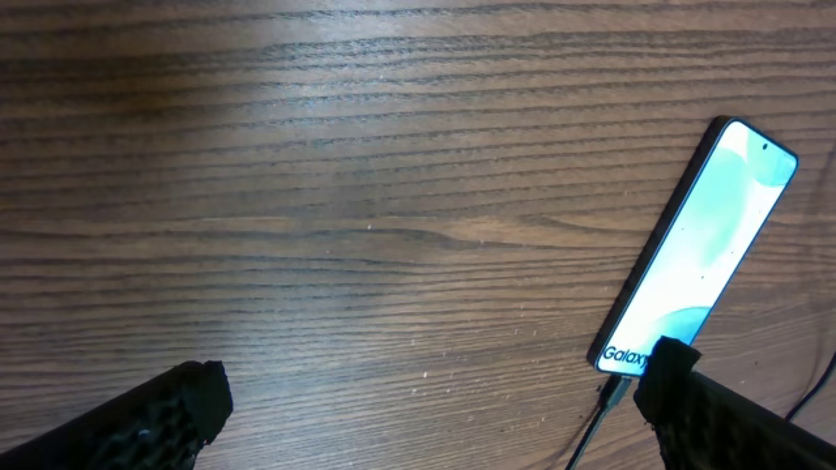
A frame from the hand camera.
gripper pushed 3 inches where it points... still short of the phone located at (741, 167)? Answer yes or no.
yes
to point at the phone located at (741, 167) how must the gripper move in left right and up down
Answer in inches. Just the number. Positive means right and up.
6.9, 0.2
